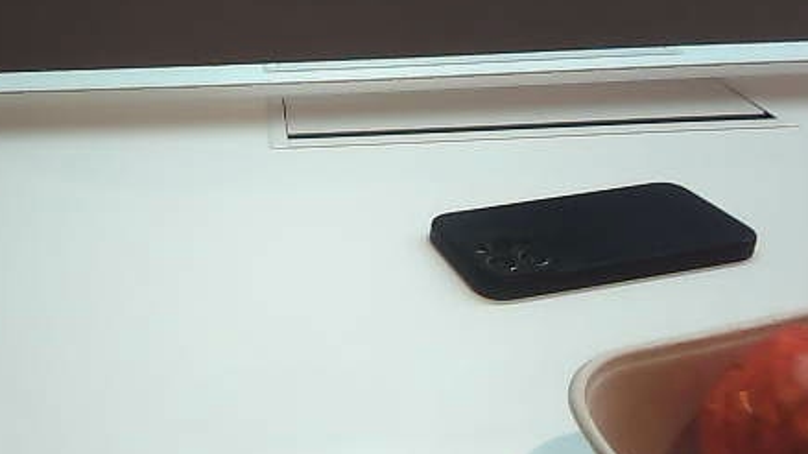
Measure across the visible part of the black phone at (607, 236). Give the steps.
True span ~ 16.8 cm
Opposite edges: (449, 261), (733, 217)
Span in pixels = sqrt((733 - 449)**2 + (261 - 217)**2) = 287 px
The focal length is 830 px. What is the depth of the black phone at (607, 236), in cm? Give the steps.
Distance from the camera = focal length * true span / span in pixels = 830 * 16.8 / 287 = 48.6 cm
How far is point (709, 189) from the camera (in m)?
0.535
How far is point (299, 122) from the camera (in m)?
0.662
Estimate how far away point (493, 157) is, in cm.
59.1
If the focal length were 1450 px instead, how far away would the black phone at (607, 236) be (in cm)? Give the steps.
Distance from the camera = focal length * true span / span in pixels = 1450 * 16.8 / 287 = 84.9 cm
